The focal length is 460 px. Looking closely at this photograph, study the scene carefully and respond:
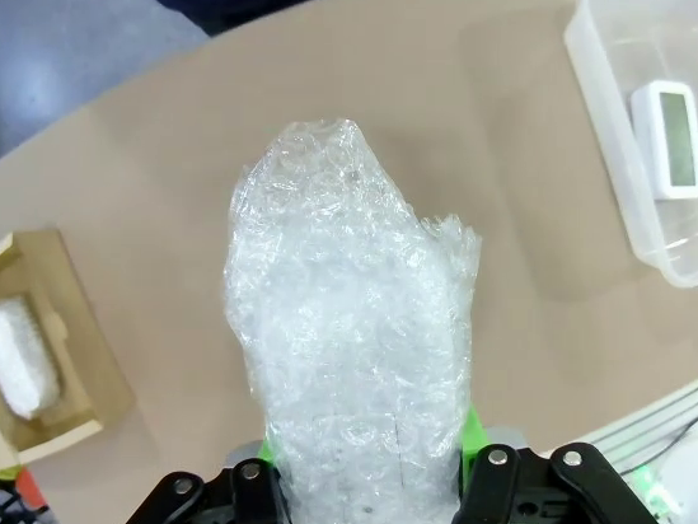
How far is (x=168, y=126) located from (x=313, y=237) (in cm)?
45.4

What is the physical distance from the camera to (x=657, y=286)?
476 mm

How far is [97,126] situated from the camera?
1.623 feet

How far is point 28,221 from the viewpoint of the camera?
1.670 ft

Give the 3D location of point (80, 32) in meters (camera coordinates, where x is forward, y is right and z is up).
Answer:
(1.397, -1.025, 0.874)

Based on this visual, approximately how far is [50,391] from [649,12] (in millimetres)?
885

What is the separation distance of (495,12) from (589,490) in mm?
518

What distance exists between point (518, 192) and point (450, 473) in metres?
0.420

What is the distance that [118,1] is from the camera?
1.391 metres

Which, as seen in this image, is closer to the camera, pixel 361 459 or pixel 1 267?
pixel 361 459

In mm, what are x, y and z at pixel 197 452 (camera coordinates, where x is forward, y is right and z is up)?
(525, -192, -236)

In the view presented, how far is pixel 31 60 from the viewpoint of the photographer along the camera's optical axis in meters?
1.409

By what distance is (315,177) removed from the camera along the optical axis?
0.370ft

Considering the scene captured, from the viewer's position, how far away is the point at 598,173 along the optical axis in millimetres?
469

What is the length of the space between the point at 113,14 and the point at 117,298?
4.713 ft

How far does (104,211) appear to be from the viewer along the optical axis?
1.649 ft

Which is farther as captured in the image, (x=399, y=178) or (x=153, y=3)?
(x=153, y=3)

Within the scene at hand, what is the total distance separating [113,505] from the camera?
54.3cm

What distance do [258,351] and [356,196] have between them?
0.148 ft

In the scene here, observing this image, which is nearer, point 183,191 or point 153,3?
point 183,191

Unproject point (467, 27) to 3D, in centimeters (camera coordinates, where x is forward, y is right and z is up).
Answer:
(46.3, 13.0, 26.5)

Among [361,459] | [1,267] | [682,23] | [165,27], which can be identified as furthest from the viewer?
[165,27]

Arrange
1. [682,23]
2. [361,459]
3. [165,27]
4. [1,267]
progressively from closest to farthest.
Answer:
[361,459] → [682,23] → [1,267] → [165,27]
